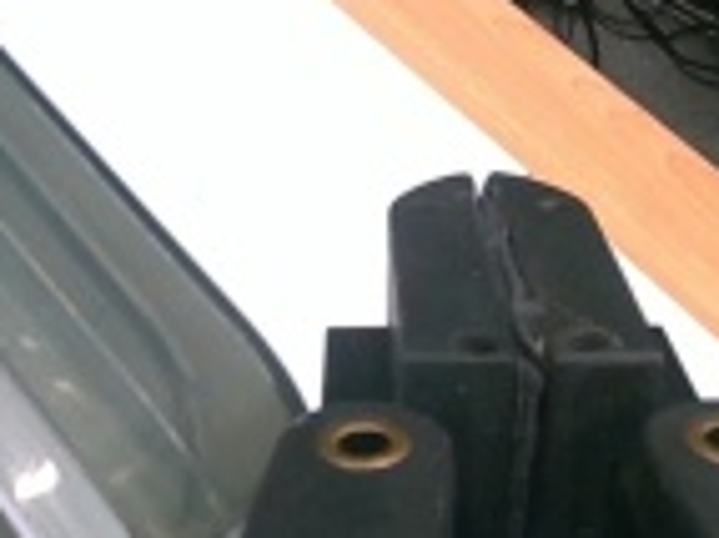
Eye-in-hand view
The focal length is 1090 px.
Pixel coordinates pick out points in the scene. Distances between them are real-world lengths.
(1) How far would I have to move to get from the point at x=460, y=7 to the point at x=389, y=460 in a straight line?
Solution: 38.4 centimetres
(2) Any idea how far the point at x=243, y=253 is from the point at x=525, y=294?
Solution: 20.7 centimetres
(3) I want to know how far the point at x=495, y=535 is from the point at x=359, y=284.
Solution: 21.7 centimetres
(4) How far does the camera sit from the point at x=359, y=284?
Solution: 29.7 centimetres
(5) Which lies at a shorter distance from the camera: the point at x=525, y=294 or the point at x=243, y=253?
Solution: The point at x=525, y=294
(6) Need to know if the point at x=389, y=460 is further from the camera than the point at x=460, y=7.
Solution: No
